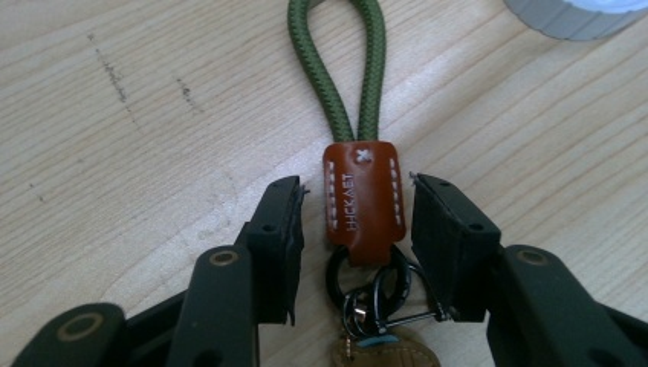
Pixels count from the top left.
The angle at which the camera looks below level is 84°.
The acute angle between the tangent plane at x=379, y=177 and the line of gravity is 80°.
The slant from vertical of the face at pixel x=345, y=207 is 76°.
